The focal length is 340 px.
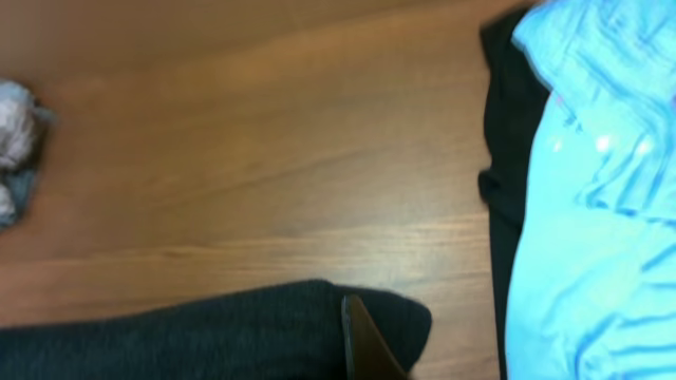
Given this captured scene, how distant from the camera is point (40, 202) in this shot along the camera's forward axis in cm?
61.1

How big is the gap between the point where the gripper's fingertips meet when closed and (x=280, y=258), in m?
0.399

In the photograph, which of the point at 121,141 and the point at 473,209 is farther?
the point at 121,141

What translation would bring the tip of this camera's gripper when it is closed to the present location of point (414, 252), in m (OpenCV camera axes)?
(0.104, 0.049, 0.351)

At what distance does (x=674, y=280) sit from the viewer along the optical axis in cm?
36.2

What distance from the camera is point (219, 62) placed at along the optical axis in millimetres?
629

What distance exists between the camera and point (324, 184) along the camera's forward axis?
1.655 feet

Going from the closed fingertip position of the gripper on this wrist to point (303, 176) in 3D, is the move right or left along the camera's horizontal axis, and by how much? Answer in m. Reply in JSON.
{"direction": "left", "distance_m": 0.047}

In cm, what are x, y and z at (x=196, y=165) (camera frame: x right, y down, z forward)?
(-22.7, -3.8, 56.4)

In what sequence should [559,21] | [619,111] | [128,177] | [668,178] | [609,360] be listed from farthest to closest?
1. [128,177]
2. [559,21]
3. [619,111]
4. [668,178]
5. [609,360]

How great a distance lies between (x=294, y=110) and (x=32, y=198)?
0.510m

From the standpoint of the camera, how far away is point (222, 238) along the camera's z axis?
20.10 inches

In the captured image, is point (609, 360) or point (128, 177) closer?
point (609, 360)

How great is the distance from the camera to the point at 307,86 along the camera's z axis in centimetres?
57.0

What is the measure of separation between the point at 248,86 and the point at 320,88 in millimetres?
132

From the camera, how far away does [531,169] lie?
42.5 cm

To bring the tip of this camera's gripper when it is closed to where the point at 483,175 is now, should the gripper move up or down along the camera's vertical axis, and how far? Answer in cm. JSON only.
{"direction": "up", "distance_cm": 5.1}

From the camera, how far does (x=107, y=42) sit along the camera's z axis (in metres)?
0.603

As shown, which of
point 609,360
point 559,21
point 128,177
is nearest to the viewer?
point 609,360

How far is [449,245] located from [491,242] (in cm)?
5.1

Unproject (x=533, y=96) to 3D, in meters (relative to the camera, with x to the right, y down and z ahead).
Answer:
(0.271, -0.125, 0.464)

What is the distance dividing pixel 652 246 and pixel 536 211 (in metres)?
0.119

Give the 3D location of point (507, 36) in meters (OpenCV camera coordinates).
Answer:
(0.256, -0.226, 0.504)

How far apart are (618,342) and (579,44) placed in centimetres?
38.1

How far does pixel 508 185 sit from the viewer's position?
0.421m

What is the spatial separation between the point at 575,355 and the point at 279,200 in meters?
0.402

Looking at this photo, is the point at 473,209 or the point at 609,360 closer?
the point at 609,360
